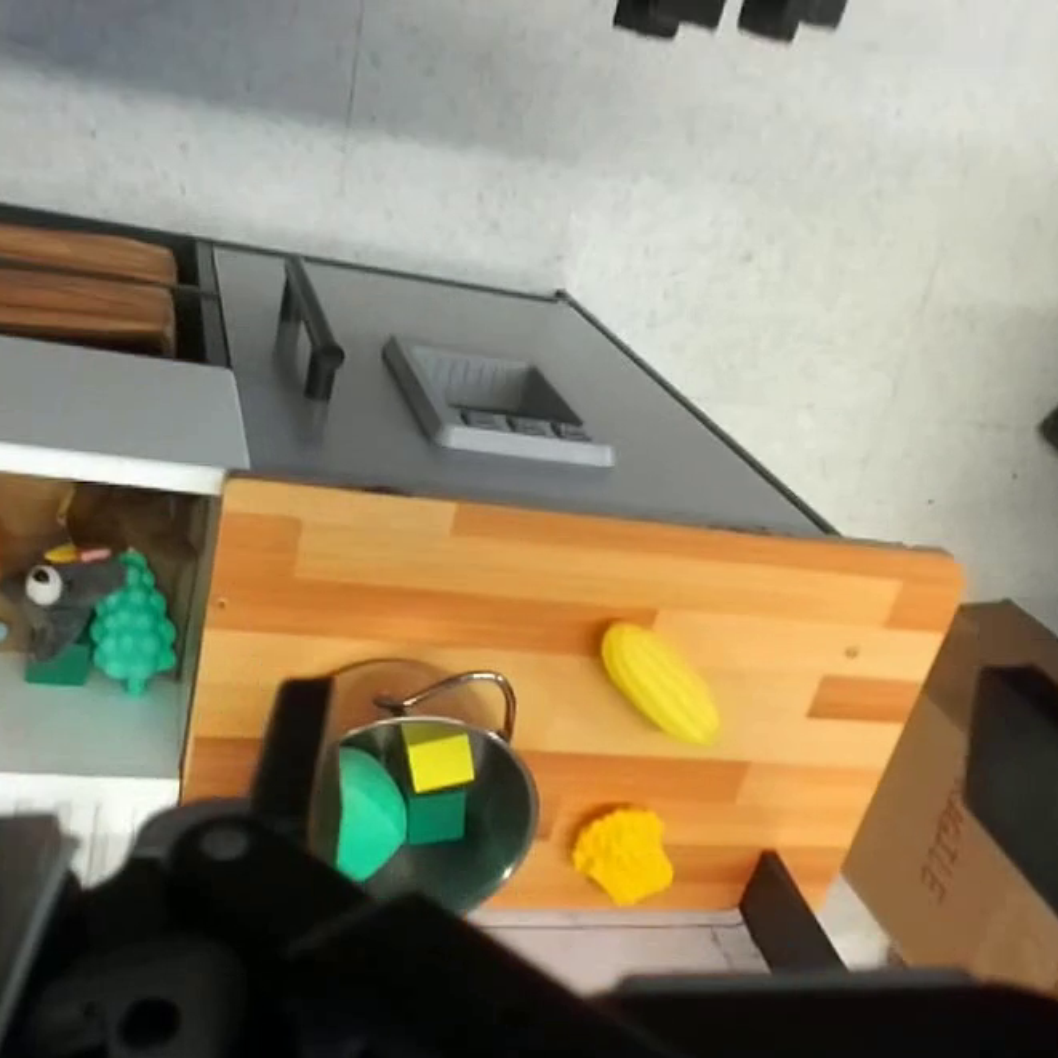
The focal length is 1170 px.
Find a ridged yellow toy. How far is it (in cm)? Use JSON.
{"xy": [661, 681], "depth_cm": 56.5}
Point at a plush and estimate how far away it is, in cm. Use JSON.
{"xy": [368, 815], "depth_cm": 59.6}
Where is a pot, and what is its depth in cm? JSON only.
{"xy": [501, 825], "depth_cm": 62.2}
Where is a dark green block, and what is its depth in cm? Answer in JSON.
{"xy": [437, 817], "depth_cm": 62.5}
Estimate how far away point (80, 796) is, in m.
0.57
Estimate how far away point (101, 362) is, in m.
0.61
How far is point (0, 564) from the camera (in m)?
0.60
